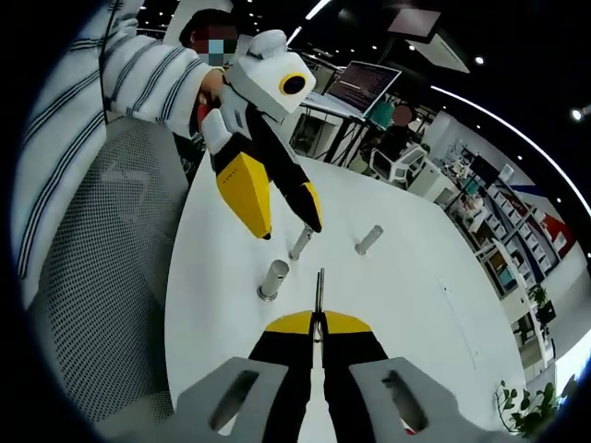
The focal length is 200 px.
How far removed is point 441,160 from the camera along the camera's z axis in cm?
456.0

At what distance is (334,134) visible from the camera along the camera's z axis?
79.43 inches

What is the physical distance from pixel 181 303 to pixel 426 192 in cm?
368.6

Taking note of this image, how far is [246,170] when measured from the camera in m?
0.106

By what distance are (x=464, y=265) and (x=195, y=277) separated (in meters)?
0.844

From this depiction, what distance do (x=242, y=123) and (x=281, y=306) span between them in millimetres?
209

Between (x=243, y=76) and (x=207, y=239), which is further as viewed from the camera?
(x=207, y=239)

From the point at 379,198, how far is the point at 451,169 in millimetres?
4398

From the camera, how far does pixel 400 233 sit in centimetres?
49.9

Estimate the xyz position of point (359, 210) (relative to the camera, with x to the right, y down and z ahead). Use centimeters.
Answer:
(13.1, -3.8, 48.8)

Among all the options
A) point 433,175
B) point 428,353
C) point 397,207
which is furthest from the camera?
point 433,175

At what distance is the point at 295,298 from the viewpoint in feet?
0.813

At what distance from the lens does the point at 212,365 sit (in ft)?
0.479

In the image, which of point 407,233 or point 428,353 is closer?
point 428,353

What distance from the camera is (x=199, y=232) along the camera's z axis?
25.5 centimetres

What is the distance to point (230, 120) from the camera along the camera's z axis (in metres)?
0.114

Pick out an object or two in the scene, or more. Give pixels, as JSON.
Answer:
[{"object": "cotter pin", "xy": [320, 289]}, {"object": "mesh chair", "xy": [112, 278]}]

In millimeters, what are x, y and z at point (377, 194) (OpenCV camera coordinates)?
(230, -105, 621)
